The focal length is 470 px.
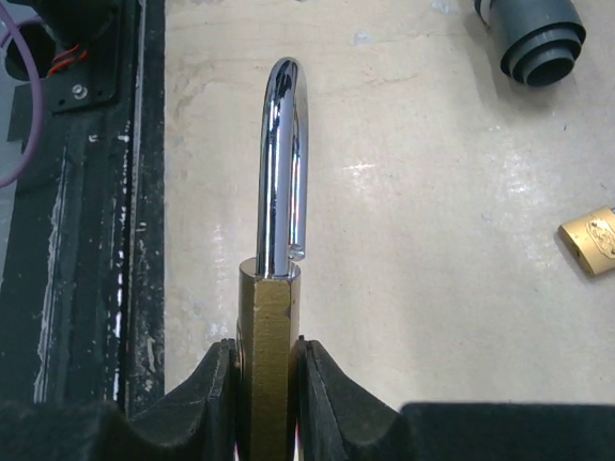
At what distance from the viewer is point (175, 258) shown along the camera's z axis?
359mm

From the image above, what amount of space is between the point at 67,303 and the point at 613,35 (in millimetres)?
462

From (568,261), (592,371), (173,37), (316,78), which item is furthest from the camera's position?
(173,37)

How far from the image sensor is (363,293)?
0.323m

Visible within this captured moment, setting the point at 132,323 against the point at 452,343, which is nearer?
the point at 452,343

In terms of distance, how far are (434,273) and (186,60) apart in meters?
0.296

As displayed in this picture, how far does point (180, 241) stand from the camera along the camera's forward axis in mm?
364

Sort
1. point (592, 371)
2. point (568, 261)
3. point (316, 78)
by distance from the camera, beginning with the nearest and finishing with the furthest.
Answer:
point (592, 371) → point (568, 261) → point (316, 78)

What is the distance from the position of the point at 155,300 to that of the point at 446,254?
0.709 ft

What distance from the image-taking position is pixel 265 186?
11.5 centimetres

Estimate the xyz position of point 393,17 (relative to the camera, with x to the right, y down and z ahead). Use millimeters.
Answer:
(72, -181, 403)

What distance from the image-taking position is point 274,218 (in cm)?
11.3

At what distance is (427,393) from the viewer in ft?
0.960

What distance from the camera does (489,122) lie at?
1.153 feet

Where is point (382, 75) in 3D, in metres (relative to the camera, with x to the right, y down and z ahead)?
(0.060, -0.126, 0.384)

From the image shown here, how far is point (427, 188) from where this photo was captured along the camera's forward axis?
0.341 metres

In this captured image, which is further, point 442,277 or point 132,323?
point 132,323

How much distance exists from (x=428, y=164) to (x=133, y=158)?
0.247 meters

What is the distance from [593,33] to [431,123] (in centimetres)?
13.6

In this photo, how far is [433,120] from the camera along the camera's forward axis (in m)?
0.360

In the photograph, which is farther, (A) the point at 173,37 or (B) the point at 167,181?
(A) the point at 173,37

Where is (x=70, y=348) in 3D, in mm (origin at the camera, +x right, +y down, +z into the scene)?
(-183, 90, 342)

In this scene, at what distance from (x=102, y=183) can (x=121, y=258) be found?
7.6cm
